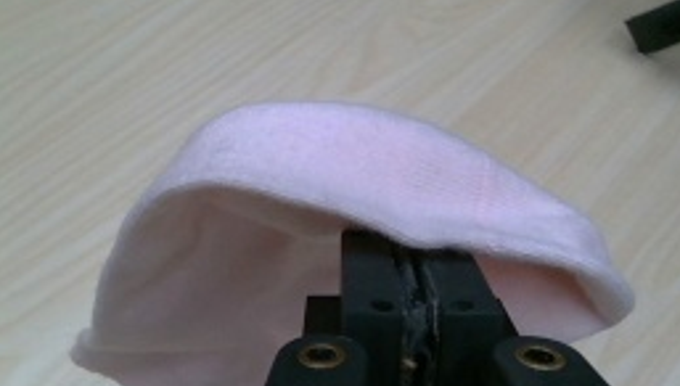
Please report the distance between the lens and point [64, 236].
25.3 cm.
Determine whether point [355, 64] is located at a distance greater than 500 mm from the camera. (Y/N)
N.
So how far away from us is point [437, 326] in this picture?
7.9 cm.
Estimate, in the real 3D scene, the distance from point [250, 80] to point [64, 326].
15.8 cm.
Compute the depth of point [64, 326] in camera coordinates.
22.9 cm.
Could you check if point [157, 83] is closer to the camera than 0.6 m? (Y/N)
Y.
